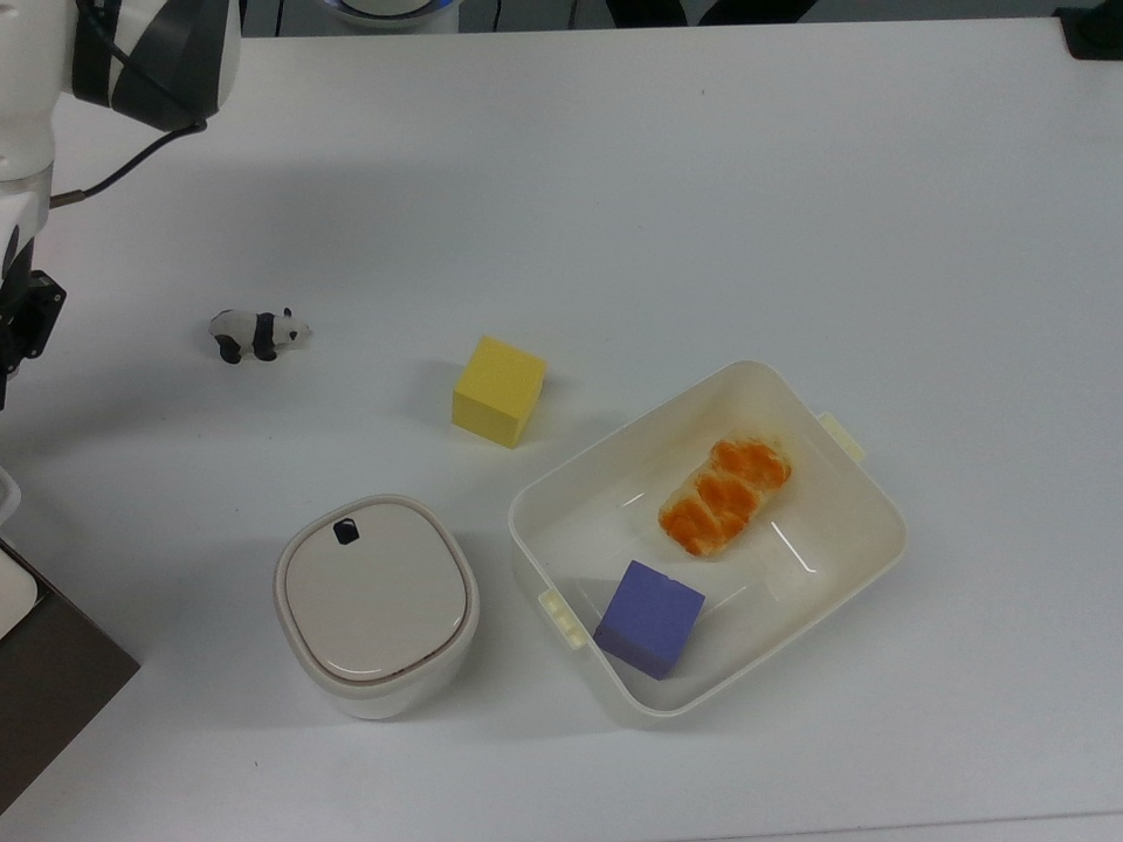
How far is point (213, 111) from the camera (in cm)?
65.8
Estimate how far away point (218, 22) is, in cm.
62.1
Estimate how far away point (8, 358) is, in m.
0.729
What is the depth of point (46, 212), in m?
0.632
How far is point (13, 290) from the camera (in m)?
0.653
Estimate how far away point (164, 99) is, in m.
0.627
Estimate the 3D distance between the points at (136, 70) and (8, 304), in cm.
16.8
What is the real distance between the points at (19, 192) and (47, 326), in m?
0.165
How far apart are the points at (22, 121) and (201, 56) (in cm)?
11.3
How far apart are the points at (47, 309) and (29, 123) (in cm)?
18.7
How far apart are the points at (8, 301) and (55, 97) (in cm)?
14.3
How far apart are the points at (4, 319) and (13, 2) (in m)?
0.236
